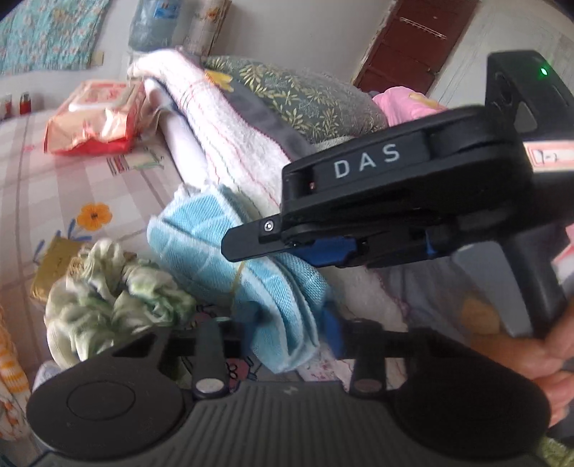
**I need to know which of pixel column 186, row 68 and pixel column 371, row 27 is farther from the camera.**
pixel column 371, row 27

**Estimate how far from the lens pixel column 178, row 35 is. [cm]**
~113.1 centimeters

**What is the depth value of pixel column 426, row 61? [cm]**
~187.0 centimeters

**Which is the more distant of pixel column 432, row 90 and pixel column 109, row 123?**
pixel column 432, row 90

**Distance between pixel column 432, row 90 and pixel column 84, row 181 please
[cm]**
~273.5 centimeters

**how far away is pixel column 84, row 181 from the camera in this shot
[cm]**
~22.6 centimeters

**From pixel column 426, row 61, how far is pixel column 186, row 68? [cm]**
~259.5 centimeters

